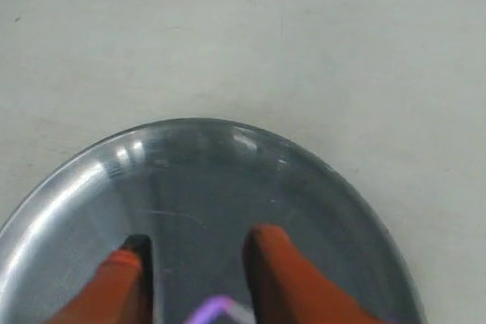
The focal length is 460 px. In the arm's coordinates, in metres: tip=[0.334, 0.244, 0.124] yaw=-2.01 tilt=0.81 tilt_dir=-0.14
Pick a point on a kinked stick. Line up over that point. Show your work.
Kinked stick: at (200, 323)
Going straight down, the gripper lands at: (278, 304)
Offset right in the image ≈ -0.044 m
Offset up in the image ≈ -0.010 m
Image right, in the arm's axes = (cos(yaw), sin(yaw)) = (cos(-2.01), sin(-2.01)) = (-0.425, -0.905)
Image up, in the arm's axes = (-sin(yaw), cos(yaw)) = (0.905, -0.425)
Move = offset right × image right + offset up × image up = -0.044 × (-0.425, -0.905) + (-0.010) × (0.905, -0.425) = (0.010, 0.044) m
Goal = tip + move = (0.334, 0.244) + (0.010, 0.044) = (0.344, 0.288) m
Distance to move = √(0.010² + 0.044²) = 0.045 m
Already lined up (within 0.02 m)? 0.045 ≥ 0.02, so no
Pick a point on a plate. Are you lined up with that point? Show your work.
Plate: at (39, 207)
Going straight down, the gripper lands at: (278, 304)
Offset right in the image ≈ -0.146 m
Offset up in the image ≈ 0.059 m
Image right, in the arm's axes = (cos(yaw), sin(yaw)) = (cos(-2.01), sin(-2.01)) = (-0.425, -0.905)
Image up, in the arm's axes = (-sin(yaw), cos(yaw)) = (0.905, -0.425)
Move = offset right × image right + offset up × image up = -0.146 × (-0.425, -0.905) + 0.059 × (0.905, -0.425) = (0.115, 0.107) m
Goal = tip + move = (0.334, 0.244) + (0.115, 0.107) = (0.449, 0.351) m
Distance to move = √(0.115² + 0.107²) = 0.157 m
Lined up (within 0.02 m)? 0.157 ≥ 0.02, so no
